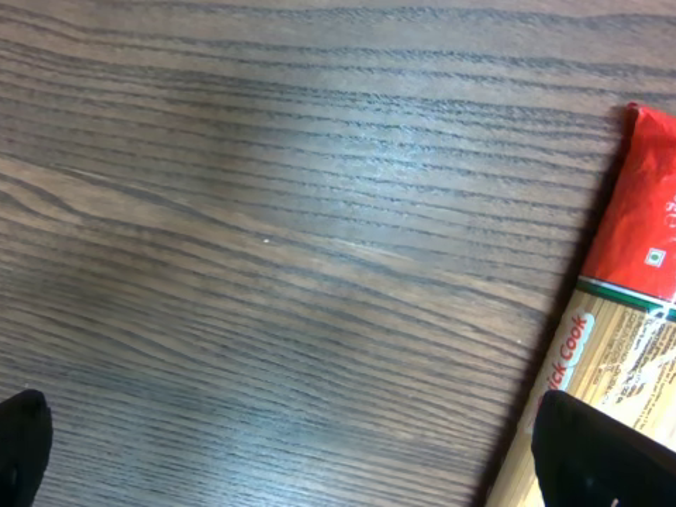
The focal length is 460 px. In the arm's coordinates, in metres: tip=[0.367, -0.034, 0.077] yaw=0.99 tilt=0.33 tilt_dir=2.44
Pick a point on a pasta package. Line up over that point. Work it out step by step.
Pasta package: at (641, 349)
Spot straight below the gripper: (274, 315)
Gap right in the picture ≈ 0.133 m
Gap up in the picture ≈ -0.008 m
Picture right, in the arm's axes = (cos(yaw), sin(yaw)) = (cos(0.99), sin(0.99)) = (0.549, 0.836)
Picture up, in the arm's axes = (-sin(yaw), cos(yaw)) = (-0.836, 0.549)
Move = gap right × picture right + gap up × picture up = 0.133 × (0.549, 0.836) + (-0.008) × (-0.836, 0.549) = (0.080, 0.107) m
Goal = tip + move = (0.367, -0.034) + (0.080, 0.107) = (0.447, 0.073) m
Length of the move = √(0.080² + 0.107²) = 0.134 m
Lined up before the move (within 0.02 m)? 0.134 ≥ 0.02, so no
